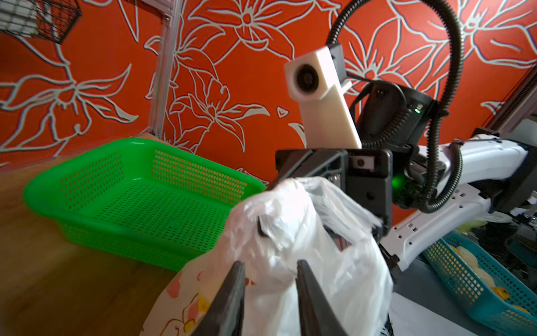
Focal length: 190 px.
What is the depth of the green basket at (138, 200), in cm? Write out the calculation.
True span ≈ 25.6 cm
Edge pixels: (126, 257), (158, 142)
Span in the image = √((158 - 126)² + (257 - 142)²) = 119 px
Distance from the camera = focal length · true span / span in the image = 190 · 25.6 / 119 = 40.9 cm
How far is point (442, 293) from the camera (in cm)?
56.4
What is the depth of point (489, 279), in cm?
61.1
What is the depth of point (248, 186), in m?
0.51
